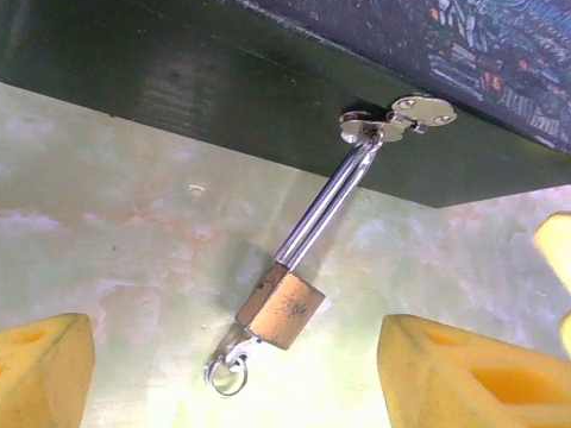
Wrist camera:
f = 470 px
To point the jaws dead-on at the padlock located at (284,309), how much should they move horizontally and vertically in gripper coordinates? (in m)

0.018 m right / 0.055 m down.

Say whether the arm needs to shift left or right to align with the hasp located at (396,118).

Right.

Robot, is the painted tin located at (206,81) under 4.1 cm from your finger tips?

No.

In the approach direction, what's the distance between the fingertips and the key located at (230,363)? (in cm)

About 4.4 cm.

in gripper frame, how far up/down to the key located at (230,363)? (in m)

0.075 m down.

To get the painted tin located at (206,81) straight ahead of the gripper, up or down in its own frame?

Up.

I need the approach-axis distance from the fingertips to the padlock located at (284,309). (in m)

About 0.051 m.

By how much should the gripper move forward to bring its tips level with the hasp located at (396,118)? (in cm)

About 6.2 cm.

